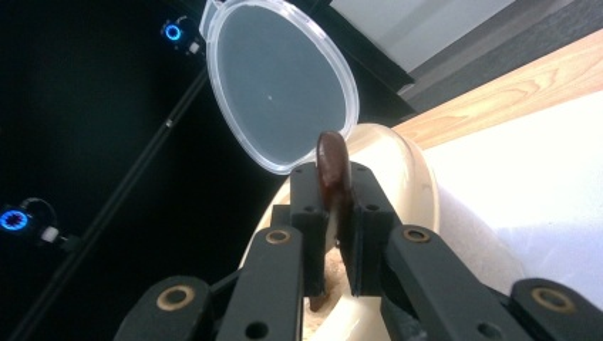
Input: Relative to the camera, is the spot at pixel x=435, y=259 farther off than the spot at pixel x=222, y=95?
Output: No
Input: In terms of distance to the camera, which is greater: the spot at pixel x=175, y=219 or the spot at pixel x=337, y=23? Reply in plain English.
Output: The spot at pixel x=337, y=23 is farther.
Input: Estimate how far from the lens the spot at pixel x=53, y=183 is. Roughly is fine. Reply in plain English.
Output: It's 1004 mm away.
